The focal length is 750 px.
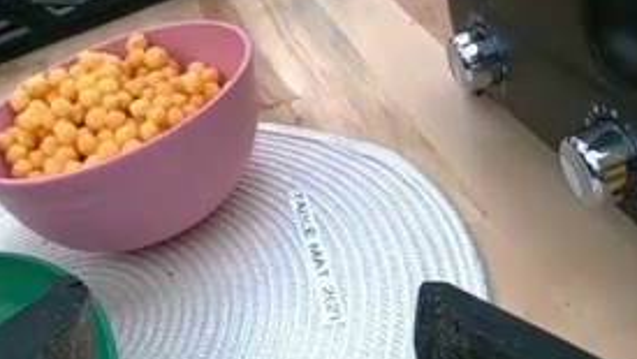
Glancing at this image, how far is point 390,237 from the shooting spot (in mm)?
338

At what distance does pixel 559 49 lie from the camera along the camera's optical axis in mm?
303

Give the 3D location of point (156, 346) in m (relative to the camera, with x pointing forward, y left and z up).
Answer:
(0.314, 0.070, -0.072)

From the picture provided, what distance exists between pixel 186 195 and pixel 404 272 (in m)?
0.101

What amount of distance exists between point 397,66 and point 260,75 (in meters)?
0.099

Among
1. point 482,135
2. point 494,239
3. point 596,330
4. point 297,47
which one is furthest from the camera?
point 297,47

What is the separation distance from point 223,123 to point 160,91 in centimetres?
7.7

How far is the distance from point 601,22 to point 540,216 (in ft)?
0.291

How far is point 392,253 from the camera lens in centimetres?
32.9

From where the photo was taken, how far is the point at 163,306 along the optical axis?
1.099 ft

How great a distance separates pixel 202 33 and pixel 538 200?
7.68 inches

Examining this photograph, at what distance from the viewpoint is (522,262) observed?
12.12 inches

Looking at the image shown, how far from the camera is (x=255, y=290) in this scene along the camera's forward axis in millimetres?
329

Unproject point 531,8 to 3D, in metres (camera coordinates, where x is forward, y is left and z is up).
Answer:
(0.312, -0.081, 0.067)

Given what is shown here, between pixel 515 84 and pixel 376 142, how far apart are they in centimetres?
8.0

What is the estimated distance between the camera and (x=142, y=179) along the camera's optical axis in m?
0.315

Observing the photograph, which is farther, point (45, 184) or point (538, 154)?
point (538, 154)

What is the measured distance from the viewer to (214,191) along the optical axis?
0.352 m

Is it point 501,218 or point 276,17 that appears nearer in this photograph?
point 501,218

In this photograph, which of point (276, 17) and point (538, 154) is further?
point (276, 17)

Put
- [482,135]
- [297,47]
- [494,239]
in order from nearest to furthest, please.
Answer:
[494,239], [482,135], [297,47]

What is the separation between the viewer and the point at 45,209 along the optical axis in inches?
12.56

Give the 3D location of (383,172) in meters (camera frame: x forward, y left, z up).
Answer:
(0.381, -0.030, 0.003)
